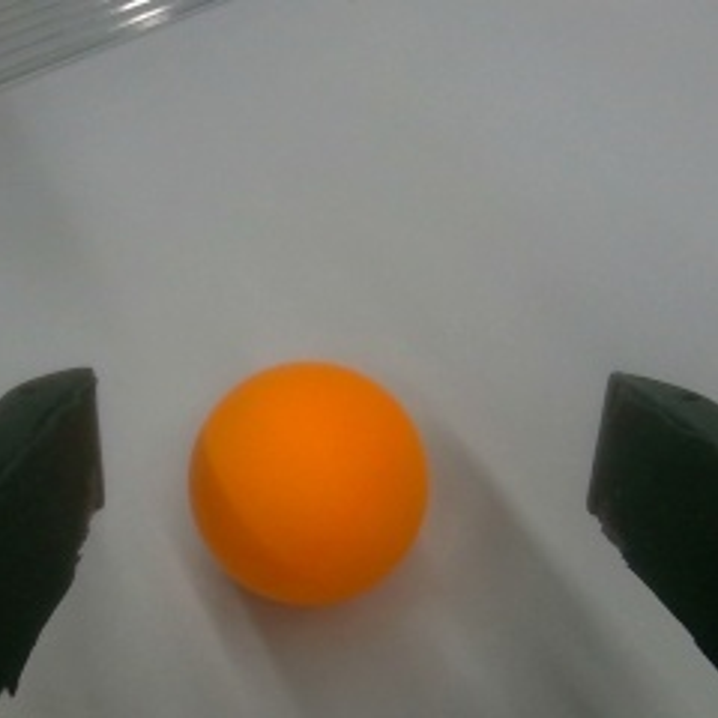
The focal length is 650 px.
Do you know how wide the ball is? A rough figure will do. 38 millimetres
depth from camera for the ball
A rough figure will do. 96 millimetres
